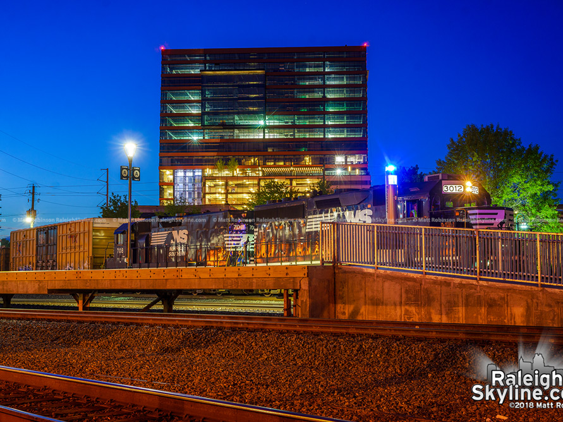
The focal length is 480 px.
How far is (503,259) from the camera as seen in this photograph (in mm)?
11571

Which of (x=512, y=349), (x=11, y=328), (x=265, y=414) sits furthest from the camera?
(x=11, y=328)

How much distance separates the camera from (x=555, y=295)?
1066 centimetres

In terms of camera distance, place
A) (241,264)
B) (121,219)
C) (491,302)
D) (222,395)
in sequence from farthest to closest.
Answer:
(121,219) → (241,264) → (491,302) → (222,395)

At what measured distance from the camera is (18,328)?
44.1 feet

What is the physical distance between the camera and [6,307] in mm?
23334

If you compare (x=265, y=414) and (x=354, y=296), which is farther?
(x=354, y=296)

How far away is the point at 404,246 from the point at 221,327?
520cm

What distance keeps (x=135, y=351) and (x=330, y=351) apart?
161 inches

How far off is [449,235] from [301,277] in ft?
13.1

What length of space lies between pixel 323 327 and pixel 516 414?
188 inches

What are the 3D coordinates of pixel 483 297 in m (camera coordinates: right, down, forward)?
(4.80, 2.05, 11.41)

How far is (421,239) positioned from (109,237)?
20727 mm

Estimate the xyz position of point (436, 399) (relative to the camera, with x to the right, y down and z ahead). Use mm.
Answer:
(1950, 2366, 6022)

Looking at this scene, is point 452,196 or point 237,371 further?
point 452,196

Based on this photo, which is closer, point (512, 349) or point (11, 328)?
point (512, 349)

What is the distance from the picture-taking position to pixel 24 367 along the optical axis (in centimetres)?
864

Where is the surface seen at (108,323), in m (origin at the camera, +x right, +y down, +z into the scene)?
(-4.67, 3.04, 13.12)

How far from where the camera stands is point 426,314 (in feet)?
39.0

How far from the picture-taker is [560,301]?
10.6 metres

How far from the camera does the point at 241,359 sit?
887 cm

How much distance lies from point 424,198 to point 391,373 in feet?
30.0

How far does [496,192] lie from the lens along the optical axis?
39.5 metres
